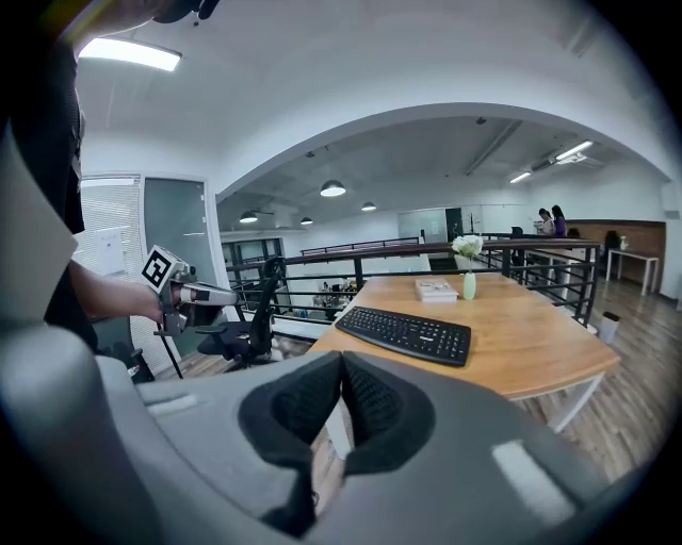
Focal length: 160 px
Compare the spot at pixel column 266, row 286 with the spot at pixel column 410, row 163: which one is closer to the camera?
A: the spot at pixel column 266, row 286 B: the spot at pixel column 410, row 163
A
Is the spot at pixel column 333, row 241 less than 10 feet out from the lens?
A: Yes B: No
B
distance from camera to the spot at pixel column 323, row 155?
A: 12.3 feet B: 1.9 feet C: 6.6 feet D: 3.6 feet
A
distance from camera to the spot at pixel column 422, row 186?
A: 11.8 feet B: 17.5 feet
B
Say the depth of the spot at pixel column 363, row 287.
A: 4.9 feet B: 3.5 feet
B
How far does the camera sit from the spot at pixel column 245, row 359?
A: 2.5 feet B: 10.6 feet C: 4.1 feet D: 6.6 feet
C
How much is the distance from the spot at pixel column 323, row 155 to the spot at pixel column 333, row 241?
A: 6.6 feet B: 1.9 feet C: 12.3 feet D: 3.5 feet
C
